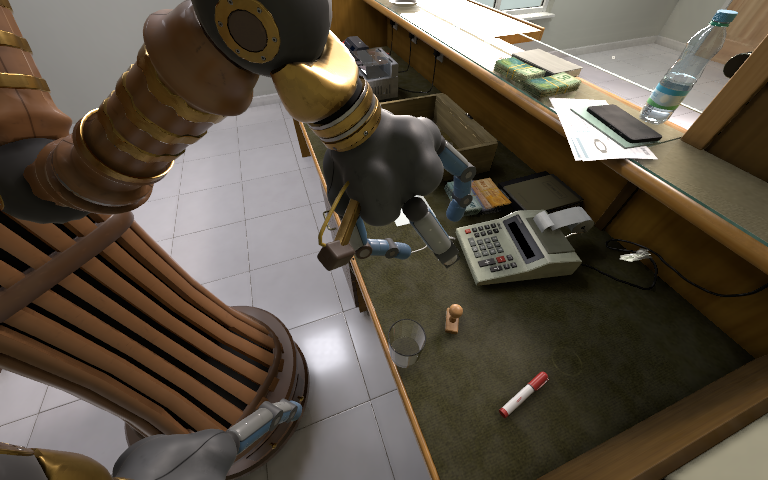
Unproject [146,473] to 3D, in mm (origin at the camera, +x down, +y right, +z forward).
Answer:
(154, -157, 192)

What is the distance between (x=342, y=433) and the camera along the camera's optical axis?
3.954ft

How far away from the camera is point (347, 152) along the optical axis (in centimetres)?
24.8

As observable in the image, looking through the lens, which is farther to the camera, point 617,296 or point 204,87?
point 617,296

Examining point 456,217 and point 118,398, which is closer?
point 456,217

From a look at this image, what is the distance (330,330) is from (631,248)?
1.266 meters

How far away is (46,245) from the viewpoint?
1.864 ft

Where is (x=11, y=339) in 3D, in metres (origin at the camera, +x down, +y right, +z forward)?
(0.188, -0.705, 0.552)

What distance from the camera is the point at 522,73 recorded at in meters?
0.854

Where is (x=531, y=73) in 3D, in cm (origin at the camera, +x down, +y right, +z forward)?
(-48.6, 43.1, 85.1)

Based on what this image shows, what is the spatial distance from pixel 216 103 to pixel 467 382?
2.173 feet

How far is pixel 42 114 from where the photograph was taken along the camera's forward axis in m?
0.345

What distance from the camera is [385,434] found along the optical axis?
3.944 feet

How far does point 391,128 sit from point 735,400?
0.597m

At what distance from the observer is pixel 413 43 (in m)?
1.741

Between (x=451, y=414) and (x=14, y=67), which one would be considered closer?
(x=14, y=67)

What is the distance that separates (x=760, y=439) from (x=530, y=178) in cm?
87.0

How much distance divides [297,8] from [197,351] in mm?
1050

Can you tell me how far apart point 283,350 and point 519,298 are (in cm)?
89.0

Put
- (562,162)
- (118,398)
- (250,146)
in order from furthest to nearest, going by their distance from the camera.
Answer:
(250,146) → (562,162) → (118,398)

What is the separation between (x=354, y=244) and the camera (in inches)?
13.44

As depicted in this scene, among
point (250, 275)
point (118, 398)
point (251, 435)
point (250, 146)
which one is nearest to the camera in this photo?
point (251, 435)

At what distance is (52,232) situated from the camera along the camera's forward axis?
1.817 ft
